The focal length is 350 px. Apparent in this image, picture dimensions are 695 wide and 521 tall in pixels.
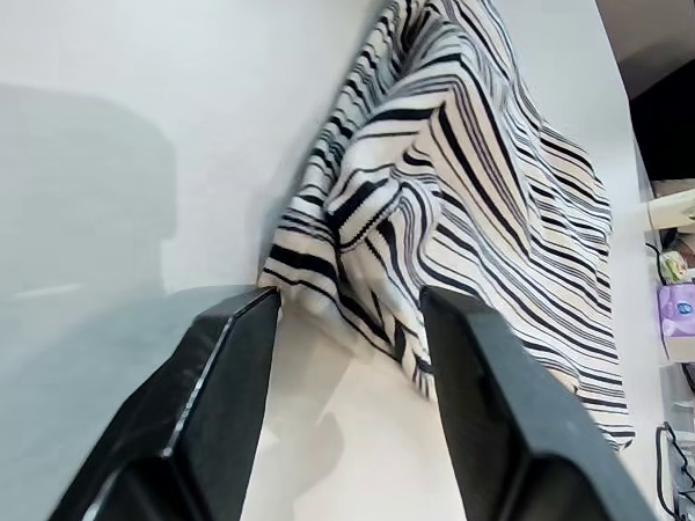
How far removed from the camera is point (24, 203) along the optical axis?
7.4 centimetres

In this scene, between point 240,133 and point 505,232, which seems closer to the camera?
point 240,133

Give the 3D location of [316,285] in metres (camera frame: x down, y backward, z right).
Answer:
(0.007, -0.104, -0.009)

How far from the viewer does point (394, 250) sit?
11.0 cm

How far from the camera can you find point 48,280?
0.242ft

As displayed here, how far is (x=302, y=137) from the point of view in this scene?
120mm

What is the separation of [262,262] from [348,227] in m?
0.027

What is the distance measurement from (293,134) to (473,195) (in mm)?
94

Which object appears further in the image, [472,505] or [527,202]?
[527,202]

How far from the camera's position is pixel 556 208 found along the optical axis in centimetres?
26.2

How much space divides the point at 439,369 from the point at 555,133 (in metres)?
0.278

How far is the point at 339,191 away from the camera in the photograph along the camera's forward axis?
0.108 m

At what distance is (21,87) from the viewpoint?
77 mm

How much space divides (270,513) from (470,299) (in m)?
0.080

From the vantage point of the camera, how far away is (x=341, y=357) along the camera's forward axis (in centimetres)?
11.8

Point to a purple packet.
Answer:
[681, 321]

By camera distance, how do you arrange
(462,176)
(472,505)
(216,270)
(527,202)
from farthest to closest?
(527,202) → (462,176) → (216,270) → (472,505)

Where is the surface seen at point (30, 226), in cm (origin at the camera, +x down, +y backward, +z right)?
(-0.7, -7.3, -6.5)
